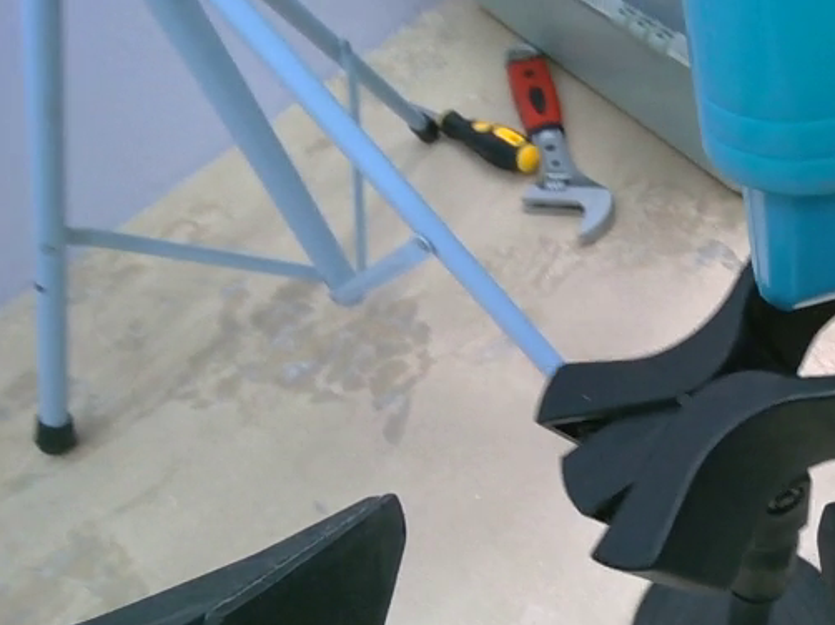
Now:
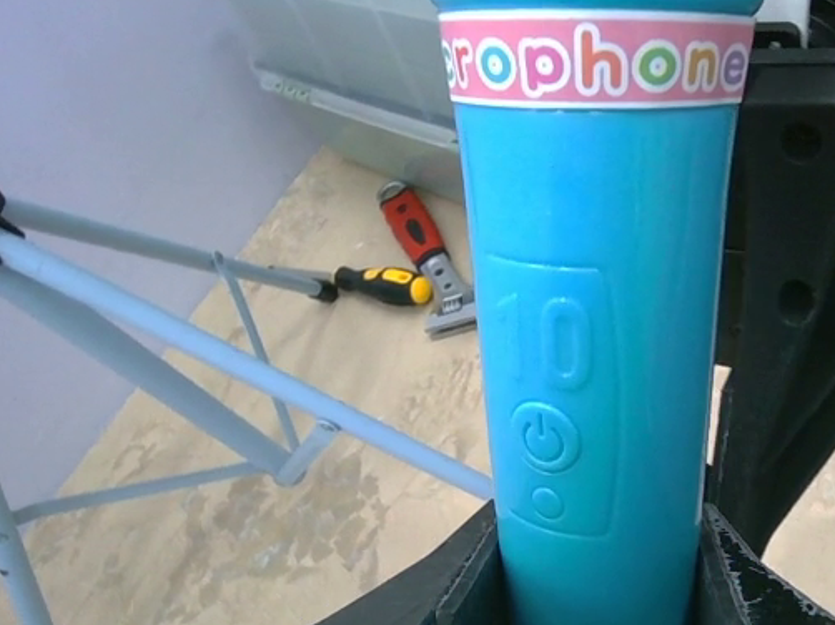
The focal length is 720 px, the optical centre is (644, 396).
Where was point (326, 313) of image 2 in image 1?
[422, 152]
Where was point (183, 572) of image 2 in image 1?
[206, 359]
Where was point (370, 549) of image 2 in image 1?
[404, 395]
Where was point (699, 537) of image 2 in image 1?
moved
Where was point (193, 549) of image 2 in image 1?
[222, 339]
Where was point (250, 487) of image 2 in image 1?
[296, 297]
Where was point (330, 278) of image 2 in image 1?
[437, 118]
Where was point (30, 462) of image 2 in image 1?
[81, 201]
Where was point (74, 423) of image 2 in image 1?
[135, 177]
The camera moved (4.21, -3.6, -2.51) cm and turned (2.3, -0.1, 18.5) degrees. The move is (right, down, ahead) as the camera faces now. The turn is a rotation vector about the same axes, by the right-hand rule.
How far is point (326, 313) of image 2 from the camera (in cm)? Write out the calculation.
Same point in image 1: (422, 152)
Lens distortion: small
Corrected for the turn = (422, 152) rotated by (-2.3, 0.1, -18.5) degrees = (365, 265)
Parallax in y = 265 - 313 = -48 px
Pixels from centre = 265 - 396 = -131 px
Depth = (focal length * move down - pixels from centre * move ahead) / parallax = (720 * (-3.6) - (-131) * (-2.51)) / (-48) = (-2592 - 328.81) / (-48) = -2920.81 / (-48) = 60.9 cm
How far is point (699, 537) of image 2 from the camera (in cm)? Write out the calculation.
Same point in image 1: it moved, so can't triangulate
Estimated depth: about 11.9 cm
